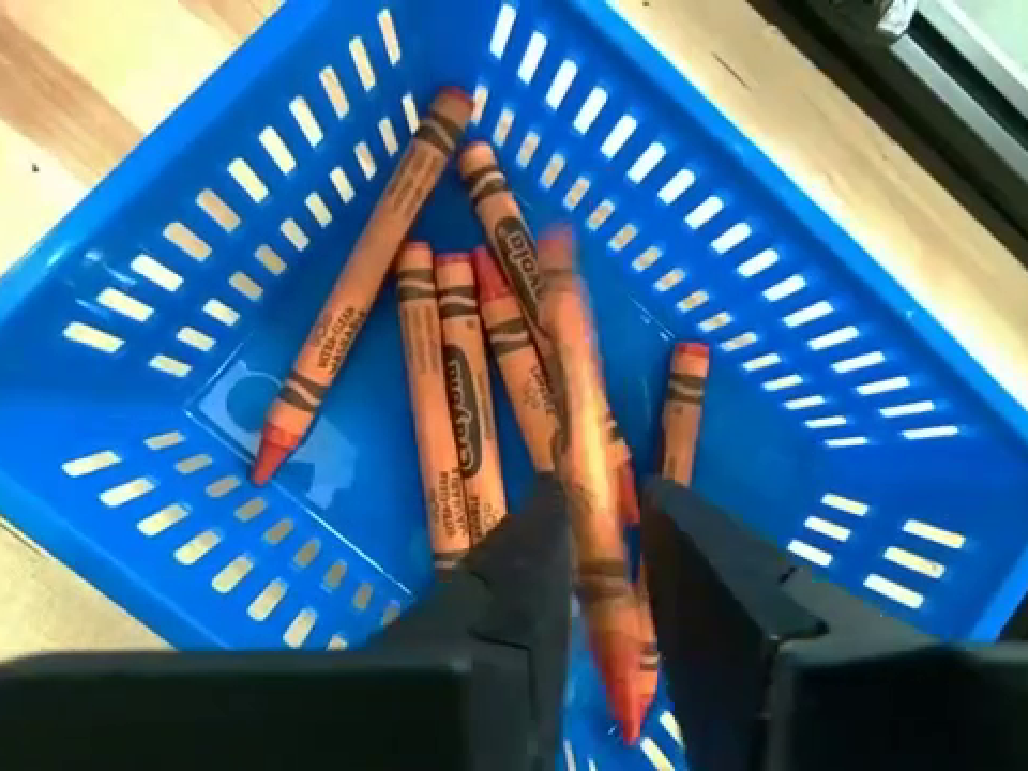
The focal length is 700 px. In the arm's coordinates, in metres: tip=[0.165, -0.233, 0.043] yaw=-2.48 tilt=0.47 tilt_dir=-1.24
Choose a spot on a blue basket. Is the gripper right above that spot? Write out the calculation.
Blue basket: pixel (881, 452)
Where the gripper would land: (562, 483)
Gap right in the image ≈ 0.069 m
Gap up in the image ≈ 0.007 m
Image right, in the arm's axes = (cos(yaw), sin(yaw)) = (cos(-2.48), sin(-2.48)) = (-0.789, -0.614)
Image up, in the arm's axes = (-sin(yaw), cos(yaw)) = (0.614, -0.789)
Move = gap right × image right + gap up × image up = 0.069 × (-0.789, -0.614) + 0.007 × (0.614, -0.789) = (-0.050, -0.048) m
New position = tip + move = (0.165, -0.233) + (-0.050, -0.048) = (0.115, -0.281) m
Distance to move = √((-0.050)² + (-0.048)²) = 0.069 m
Lined up (within 0.02 m)? 0.069 ≥ 0.02, so no
